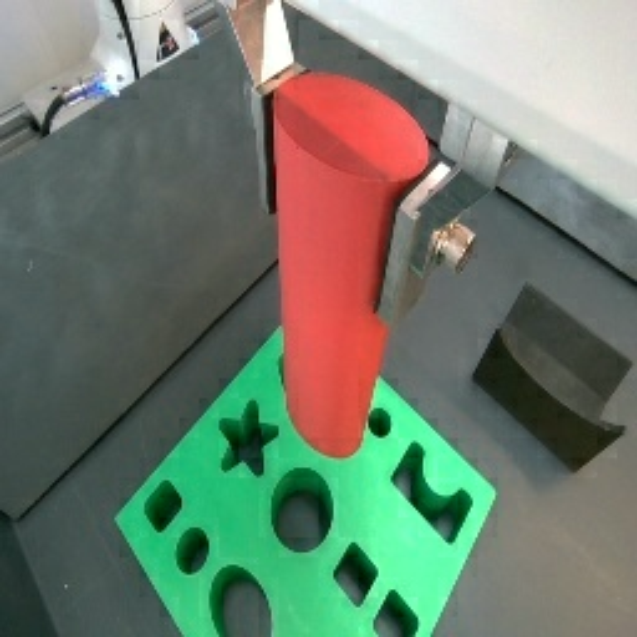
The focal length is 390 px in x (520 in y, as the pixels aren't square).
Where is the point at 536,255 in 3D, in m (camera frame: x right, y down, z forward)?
(0.299, -0.066, 0.513)

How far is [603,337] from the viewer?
1.498 ft

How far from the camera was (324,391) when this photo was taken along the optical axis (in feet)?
0.589

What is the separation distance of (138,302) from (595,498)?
0.484 m

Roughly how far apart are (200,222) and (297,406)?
29.5 centimetres

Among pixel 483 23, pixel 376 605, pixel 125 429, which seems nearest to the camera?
pixel 483 23

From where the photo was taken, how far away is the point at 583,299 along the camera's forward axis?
0.481 meters

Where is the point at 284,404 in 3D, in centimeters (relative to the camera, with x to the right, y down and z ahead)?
(-2.4, 5.8, 36.6)

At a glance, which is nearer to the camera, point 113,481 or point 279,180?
point 279,180

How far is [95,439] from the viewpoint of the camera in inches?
15.60

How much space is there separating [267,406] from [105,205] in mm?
223

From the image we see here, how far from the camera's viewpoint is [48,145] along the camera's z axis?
1.188 feet

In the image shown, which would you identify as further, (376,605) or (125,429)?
(125,429)

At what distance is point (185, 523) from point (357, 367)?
22.4 centimetres

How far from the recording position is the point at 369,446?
0.349 metres

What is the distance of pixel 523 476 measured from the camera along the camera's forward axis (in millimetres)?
386

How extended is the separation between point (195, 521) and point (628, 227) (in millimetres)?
607

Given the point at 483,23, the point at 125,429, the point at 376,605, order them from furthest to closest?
the point at 125,429 > the point at 376,605 > the point at 483,23

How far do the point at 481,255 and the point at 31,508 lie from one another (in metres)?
0.555

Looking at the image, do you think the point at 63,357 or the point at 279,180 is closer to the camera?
the point at 279,180

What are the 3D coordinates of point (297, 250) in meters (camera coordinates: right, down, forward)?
(-0.005, -0.019, 0.140)

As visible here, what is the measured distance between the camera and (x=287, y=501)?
37.3 centimetres

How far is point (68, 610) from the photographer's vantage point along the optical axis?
1.102ft
